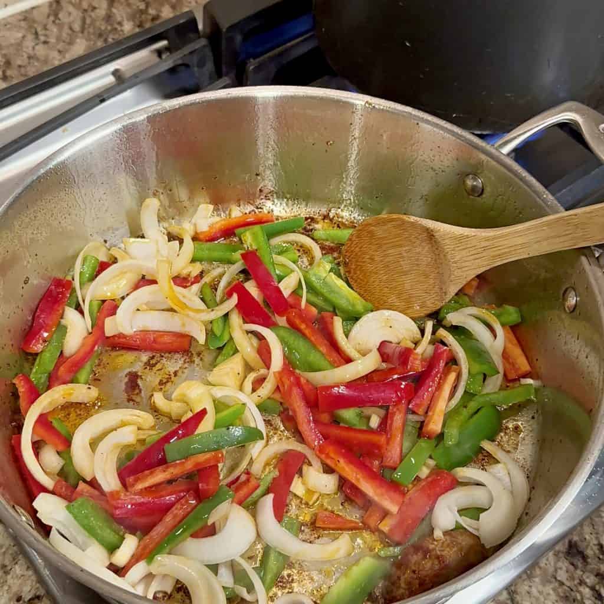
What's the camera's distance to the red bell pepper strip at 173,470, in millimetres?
510 millimetres
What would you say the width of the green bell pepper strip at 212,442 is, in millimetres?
10 millimetres
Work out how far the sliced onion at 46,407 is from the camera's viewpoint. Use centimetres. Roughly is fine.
53 centimetres
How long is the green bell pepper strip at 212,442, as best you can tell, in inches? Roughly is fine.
2 inches
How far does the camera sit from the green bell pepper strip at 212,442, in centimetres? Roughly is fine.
51 centimetres
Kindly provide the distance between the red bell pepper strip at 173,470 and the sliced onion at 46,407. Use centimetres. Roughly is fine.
8 centimetres
